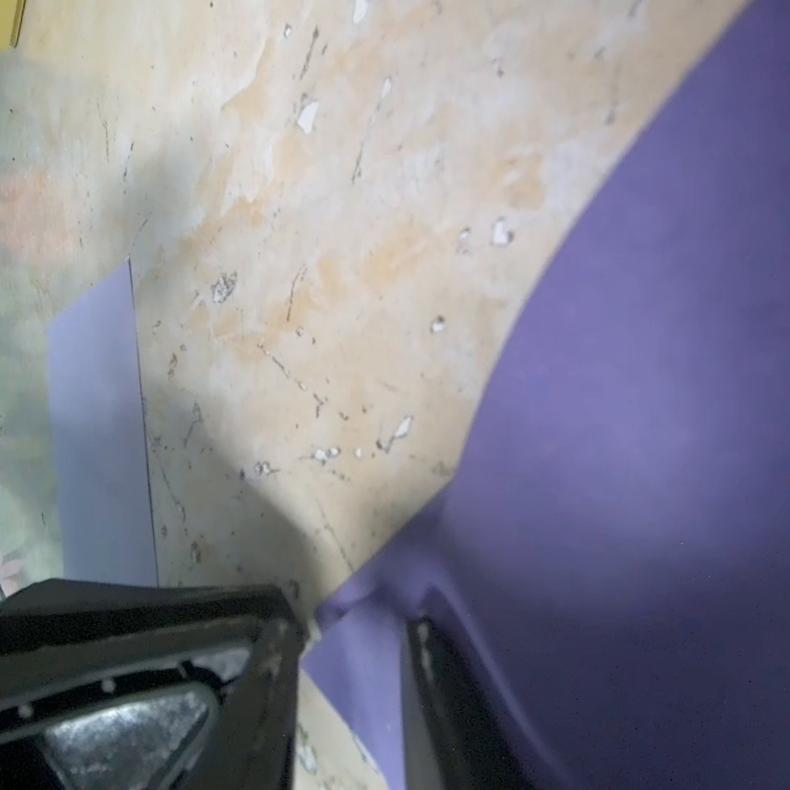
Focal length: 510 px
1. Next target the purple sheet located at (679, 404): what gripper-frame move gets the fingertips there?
Right 3.8 centimeters, then up 5.7 centimeters, then back 1.3 centimeters.
